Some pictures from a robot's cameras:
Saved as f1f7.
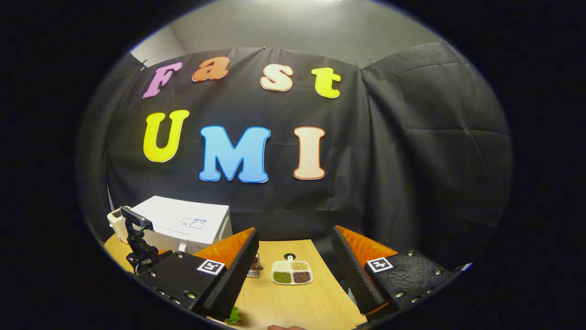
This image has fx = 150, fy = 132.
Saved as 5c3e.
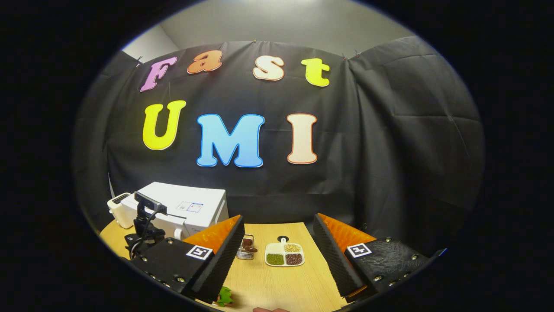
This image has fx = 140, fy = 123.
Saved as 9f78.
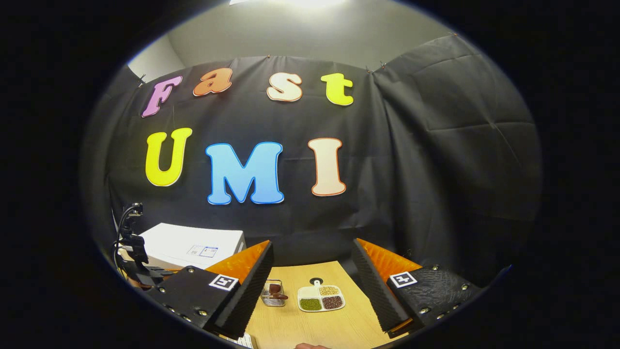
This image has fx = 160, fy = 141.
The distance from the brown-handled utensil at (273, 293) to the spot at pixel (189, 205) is 53.9 cm.
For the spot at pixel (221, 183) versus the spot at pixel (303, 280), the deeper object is the spot at pixel (221, 183).
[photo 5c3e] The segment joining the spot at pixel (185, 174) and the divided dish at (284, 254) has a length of 63.8 cm.
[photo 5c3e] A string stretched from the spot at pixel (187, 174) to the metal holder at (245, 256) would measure 52.6 cm.
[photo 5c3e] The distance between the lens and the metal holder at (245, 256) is 38.5 cm.
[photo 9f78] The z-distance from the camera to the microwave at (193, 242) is 35.2 cm.
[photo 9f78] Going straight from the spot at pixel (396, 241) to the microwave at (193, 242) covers 91.7 cm.
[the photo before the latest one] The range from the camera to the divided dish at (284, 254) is 43.0 cm.
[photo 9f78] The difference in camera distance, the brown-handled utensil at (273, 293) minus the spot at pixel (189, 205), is -18.5 cm.
